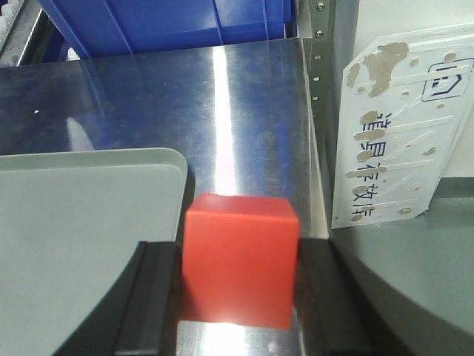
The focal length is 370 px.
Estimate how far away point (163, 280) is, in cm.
9.0
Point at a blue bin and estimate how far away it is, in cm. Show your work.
Pixel: (99, 27)
Endpoints: (58, 28), (283, 28)
Size in the image = 283 - 58 = 225 px
Real size: about 31.5 cm
Depth = focal length * real size / size in the image = 370 * 31.5 / 225 = 51.8 cm
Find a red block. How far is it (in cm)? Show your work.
Pixel: (241, 239)
Endpoints: (184, 254), (294, 264)
Size in the image = sqrt((294 - 184)^2 + (264 - 254)^2) = 110 px
Real size: about 3.1 cm
Depth = focal length * real size / size in the image = 370 * 3.1 / 110 = 10.4 cm
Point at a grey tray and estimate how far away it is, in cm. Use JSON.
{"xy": [78, 211], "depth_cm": 35.9}
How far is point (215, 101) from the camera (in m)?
0.443
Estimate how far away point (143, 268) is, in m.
0.095
